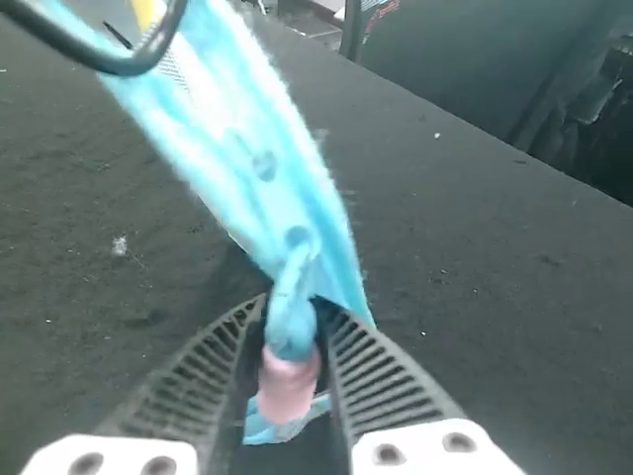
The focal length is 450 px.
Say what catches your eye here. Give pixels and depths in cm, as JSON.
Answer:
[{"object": "pouch", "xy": [247, 147], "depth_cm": 13.1}]

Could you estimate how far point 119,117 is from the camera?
375mm

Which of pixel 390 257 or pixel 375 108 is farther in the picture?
pixel 375 108

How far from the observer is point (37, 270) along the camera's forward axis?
0.26 meters

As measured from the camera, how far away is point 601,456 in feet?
0.78

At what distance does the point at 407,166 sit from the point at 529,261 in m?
0.12

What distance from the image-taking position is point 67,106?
374mm

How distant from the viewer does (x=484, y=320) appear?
0.29m

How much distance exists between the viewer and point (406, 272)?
0.31 m

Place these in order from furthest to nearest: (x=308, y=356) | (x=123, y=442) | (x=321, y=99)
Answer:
(x=321, y=99)
(x=308, y=356)
(x=123, y=442)

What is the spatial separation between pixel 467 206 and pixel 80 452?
33.8cm

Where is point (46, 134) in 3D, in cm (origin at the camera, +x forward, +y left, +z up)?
(34.7, 20.3, 7.6)

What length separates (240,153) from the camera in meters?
0.13

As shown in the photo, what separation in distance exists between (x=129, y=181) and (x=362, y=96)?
0.822 feet

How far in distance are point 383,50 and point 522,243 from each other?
50.2 cm

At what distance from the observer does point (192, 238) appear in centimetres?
29.6

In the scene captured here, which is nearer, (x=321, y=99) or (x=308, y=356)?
(x=308, y=356)

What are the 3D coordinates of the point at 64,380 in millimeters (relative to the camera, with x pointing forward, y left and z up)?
(222, 121, -73)
